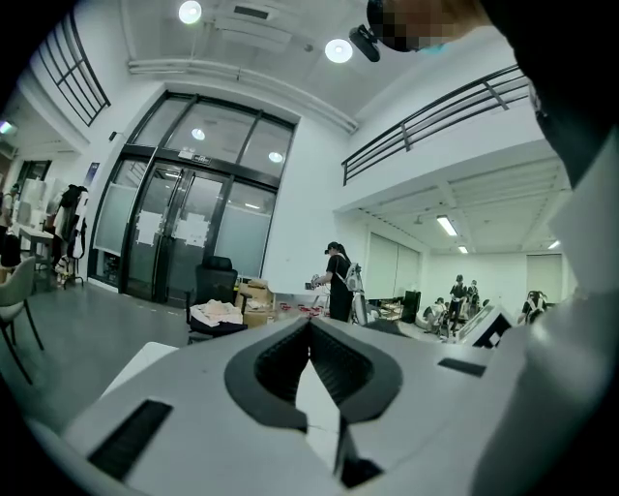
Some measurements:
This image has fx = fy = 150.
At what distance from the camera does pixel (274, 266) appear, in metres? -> 2.49 m
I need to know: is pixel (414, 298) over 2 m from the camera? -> yes
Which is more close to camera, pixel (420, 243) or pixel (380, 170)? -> pixel (380, 170)
